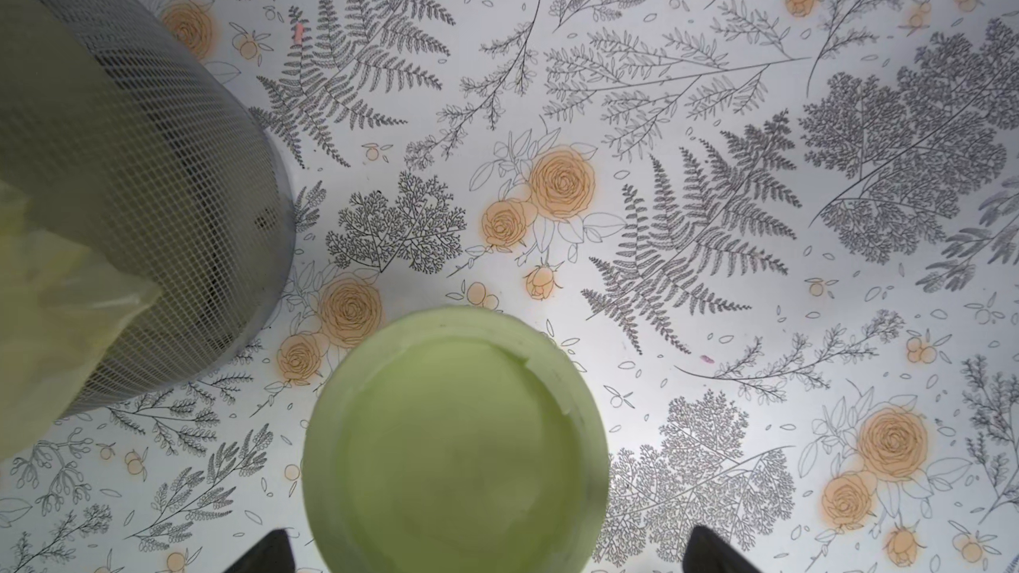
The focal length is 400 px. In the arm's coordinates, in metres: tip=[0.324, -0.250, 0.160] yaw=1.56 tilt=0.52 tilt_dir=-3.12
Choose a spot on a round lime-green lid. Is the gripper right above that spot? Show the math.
Round lime-green lid: pixel (455, 470)
Where the gripper would land: (485, 522)
Offset right in the image ≈ -0.008 m
Offset up in the image ≈ 0.013 m
Image right, in the arm's axes = (cos(yaw), sin(yaw)) = (cos(1.56), sin(1.56)) = (0.011, 1.000)
Image up, in the arm's axes = (-sin(yaw), cos(yaw)) = (-1.000, 0.011)
Move = offset right × image right + offset up × image up = -0.008 × (0.011, 1.000) + 0.013 × (-1.000, 0.011) = (-0.013, -0.008) m
Goal = tip + move = (0.324, -0.250) + (-0.013, -0.008) = (0.311, -0.258) m
Length of the move = √((-0.013)² + (-0.008)²) = 0.015 m
Lined up (within 0.02 m)? 0.015 < 0.02, so yes
